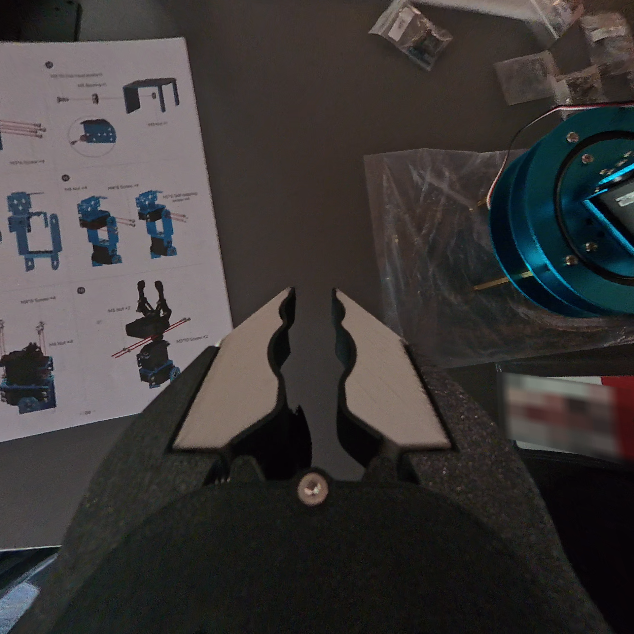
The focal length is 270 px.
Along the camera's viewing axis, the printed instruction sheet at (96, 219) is 20 centimeters out.
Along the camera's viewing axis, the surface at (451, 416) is 7 centimeters out.
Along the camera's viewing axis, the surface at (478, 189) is 22 centimeters out.
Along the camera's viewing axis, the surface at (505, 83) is 23 centimeters out.
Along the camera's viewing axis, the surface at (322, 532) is 5 centimeters out.
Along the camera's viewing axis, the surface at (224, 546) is 4 centimeters out.
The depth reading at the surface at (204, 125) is 21 centimeters.
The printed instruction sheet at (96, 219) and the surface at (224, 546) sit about 24 centimeters from each other.
